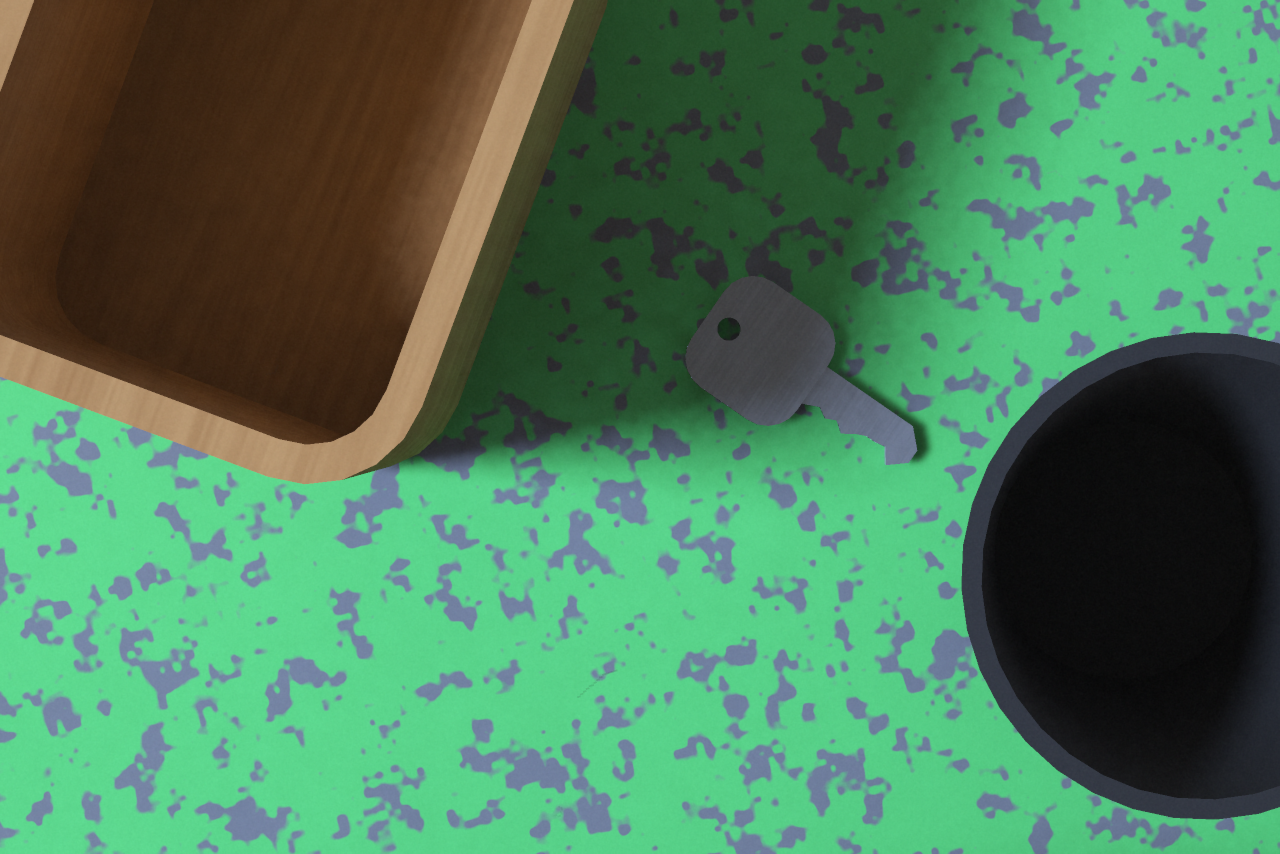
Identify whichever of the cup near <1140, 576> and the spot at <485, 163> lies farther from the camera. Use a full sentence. Ranking the cup near <1140, 576> and the spot at <485, 163> by depth, the farther comes out as the cup near <1140, 576>.
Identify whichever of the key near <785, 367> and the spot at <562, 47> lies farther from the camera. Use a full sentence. Ranking the key near <785, 367> and the spot at <562, 47> by depth, the farther comes out as the key near <785, 367>.
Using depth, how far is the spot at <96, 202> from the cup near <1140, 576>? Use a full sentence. The actual distance between the spot at <96, 202> and the cup near <1140, 576> is close to 19.1 centimeters.
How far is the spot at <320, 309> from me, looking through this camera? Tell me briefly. The depth of the spot at <320, 309> is 51.5 centimeters.
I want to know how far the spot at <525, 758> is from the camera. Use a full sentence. From where the picture was taken, the spot at <525, 758> is about 51.9 centimeters away.
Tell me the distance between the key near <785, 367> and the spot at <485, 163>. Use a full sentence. The straight-line distance between the key near <785, 367> and the spot at <485, 163> is 9.9 centimeters.
